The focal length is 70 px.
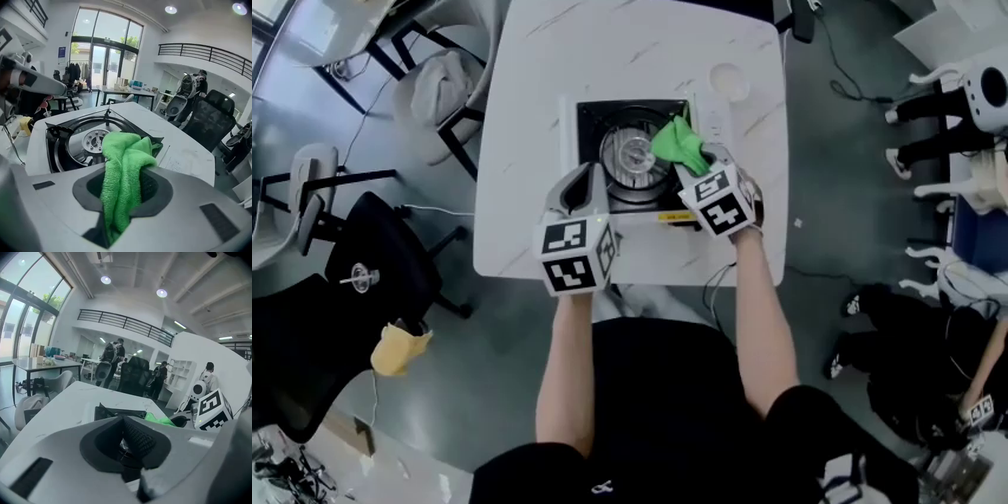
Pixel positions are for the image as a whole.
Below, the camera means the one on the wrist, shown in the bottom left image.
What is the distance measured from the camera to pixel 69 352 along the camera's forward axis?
13.138 feet

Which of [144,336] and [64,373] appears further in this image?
[144,336]

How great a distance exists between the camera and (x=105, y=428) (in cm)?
6.8

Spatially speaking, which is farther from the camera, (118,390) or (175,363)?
(175,363)

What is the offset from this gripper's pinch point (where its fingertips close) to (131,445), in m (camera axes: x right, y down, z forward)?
(0.004, 0.025, -0.039)

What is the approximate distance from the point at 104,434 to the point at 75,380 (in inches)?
103.90

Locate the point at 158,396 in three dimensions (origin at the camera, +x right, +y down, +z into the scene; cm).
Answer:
(136.7, 74.6, 293.4)

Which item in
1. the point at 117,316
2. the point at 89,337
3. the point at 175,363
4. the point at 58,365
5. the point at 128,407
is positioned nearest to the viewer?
the point at 128,407

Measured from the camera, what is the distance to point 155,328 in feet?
12.431

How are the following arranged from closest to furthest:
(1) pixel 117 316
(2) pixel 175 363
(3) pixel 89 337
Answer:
(2) pixel 175 363, (1) pixel 117 316, (3) pixel 89 337

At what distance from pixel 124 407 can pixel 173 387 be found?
2.759 m

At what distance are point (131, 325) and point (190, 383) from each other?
3.980 m

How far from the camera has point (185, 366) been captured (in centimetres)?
237.8

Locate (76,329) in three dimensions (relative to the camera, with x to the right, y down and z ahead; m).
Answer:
(-3.200, -3.171, 3.770)

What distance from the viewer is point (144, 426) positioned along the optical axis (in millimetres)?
69

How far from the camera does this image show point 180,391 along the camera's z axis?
223.6 centimetres

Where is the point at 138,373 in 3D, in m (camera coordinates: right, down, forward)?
(0.209, -0.067, 1.187)

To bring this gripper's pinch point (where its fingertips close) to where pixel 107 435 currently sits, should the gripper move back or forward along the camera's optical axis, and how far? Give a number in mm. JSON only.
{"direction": "back", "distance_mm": 42}

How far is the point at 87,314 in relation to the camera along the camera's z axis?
3.409 meters

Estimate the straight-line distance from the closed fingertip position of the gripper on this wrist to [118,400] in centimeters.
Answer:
40.0

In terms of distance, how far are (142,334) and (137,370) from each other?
3.648 metres

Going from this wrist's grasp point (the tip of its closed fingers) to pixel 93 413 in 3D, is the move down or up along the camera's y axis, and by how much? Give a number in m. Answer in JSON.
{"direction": "down", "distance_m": 0.101}

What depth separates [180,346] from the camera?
121.46 inches

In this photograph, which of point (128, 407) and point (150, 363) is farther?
point (150, 363)

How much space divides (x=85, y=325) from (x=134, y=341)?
121.90 inches

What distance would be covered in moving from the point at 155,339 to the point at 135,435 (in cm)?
477.1

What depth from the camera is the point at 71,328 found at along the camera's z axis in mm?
3366
